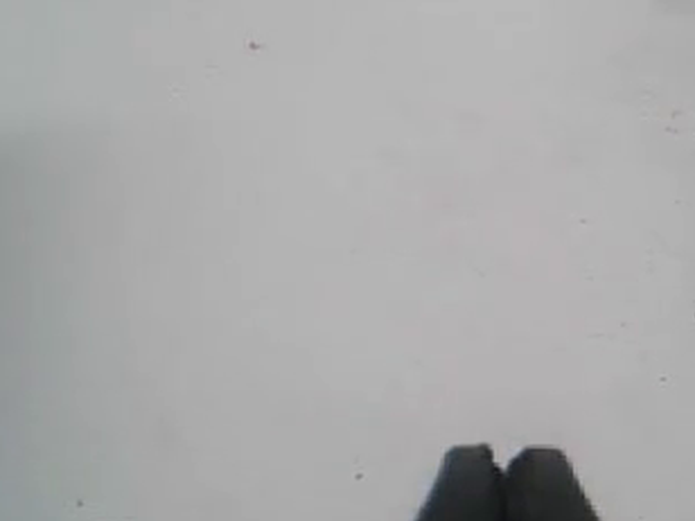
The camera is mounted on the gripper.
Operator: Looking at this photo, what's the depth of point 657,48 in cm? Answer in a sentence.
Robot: It's 60.1 cm away.
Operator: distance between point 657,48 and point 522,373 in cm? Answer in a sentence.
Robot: I get 29.8 cm.
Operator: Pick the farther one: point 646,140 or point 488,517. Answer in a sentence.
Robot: Point 646,140, it's more distant.
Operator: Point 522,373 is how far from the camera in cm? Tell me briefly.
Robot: Estimated at 37.3 cm.
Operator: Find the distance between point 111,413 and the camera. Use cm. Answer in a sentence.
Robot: The camera is 36.2 cm from point 111,413.
